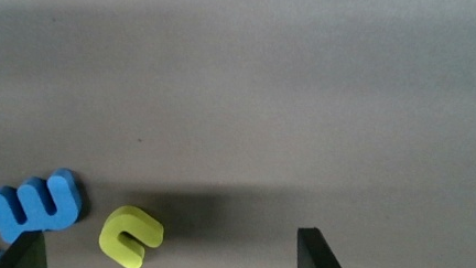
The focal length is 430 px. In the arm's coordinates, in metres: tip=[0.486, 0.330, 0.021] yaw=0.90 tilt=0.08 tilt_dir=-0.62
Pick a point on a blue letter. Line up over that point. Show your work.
Blue letter: at (36, 206)
Going straight down, the gripper lands at: (175, 202)
Offset right in the picture ~ -0.058 m
Offset up in the picture ~ 0.004 m
Picture right, in the arm's axes = (cos(yaw), sin(yaw)) = (cos(0.90), sin(0.90)) = (0.622, 0.783)
Picture up, in the arm's axes = (-sin(yaw), cos(yaw)) = (-0.783, 0.622)
Move = offset right * picture right + offset up * picture up = -0.058 * (0.622, 0.783) + 0.004 * (-0.783, 0.622) = (-0.039, -0.043) m
Target = tip + move = (0.486, 0.330) + (-0.039, -0.043) = (0.447, 0.287) m
Distance to move = sqrt((-0.039)**2 + (-0.043)**2) = 0.058 m
Lined up already (within 0.02 m)? 0.058 >= 0.02, so no
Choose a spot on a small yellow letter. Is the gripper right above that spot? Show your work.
Small yellow letter: at (132, 236)
Going straight down, the gripper lands at: (175, 202)
Offset right in the picture ~ -0.020 m
Offset up in the picture ~ -0.016 m
Picture right, in the arm's axes = (cos(yaw), sin(yaw)) = (cos(0.90), sin(0.90)) = (0.622, 0.783)
Picture up, in the arm's axes = (-sin(yaw), cos(yaw)) = (-0.783, 0.622)
Move = offset right * picture right + offset up * picture up = -0.020 * (0.622, 0.783) + (-0.016) * (-0.783, 0.622) = (0.000, -0.026) m
Target = tip + move = (0.486, 0.330) + (0.000, -0.026) = (0.486, 0.304) m
Distance to move = sqrt(0.000**2 + (-0.026)**2) = 0.026 m
Lined up (within 0.02 m)? 0.026 >= 0.02, so no
